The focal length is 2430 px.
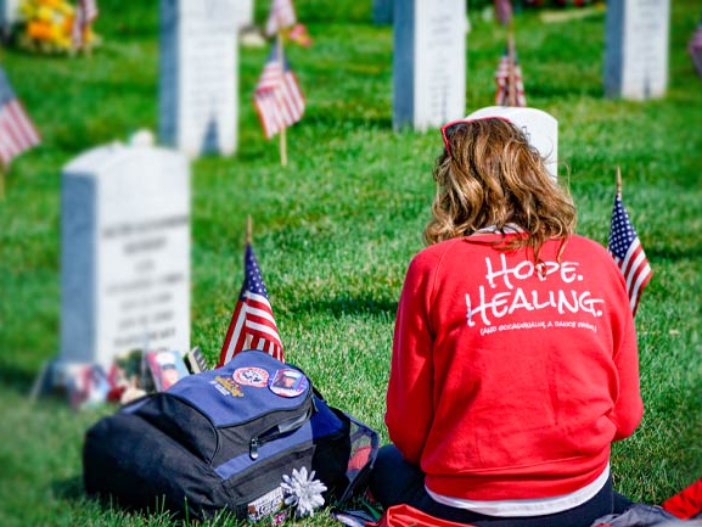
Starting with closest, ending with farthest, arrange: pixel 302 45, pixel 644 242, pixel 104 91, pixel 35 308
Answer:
1. pixel 35 308
2. pixel 104 91
3. pixel 644 242
4. pixel 302 45

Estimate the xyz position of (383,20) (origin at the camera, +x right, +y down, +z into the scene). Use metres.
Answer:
(0.41, -3.02, 30.17)

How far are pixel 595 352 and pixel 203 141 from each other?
2.09m

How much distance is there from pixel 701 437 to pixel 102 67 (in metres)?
4.98

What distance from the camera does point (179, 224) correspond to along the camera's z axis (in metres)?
7.54

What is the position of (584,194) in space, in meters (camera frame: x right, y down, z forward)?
(1.64, -0.49, 17.13)

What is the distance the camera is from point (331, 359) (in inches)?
454

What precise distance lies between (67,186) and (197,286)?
6627mm

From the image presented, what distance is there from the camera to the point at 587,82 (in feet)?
78.5

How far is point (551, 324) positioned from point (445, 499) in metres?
0.70

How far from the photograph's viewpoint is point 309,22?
3070 cm

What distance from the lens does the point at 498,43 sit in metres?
27.5

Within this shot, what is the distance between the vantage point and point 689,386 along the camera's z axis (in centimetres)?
1145

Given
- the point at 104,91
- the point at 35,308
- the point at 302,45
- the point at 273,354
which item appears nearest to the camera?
the point at 35,308

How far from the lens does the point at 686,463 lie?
32.8 ft

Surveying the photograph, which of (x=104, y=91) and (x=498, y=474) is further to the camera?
(x=104, y=91)

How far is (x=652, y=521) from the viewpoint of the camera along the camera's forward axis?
7.90 meters

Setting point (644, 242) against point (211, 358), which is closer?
point (211, 358)

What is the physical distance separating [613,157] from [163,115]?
10429mm

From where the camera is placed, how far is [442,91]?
19.4 m

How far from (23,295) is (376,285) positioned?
248 inches

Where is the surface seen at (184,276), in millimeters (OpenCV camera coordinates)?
(-530, 43, 7734)

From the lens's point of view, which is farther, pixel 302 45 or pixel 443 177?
pixel 302 45
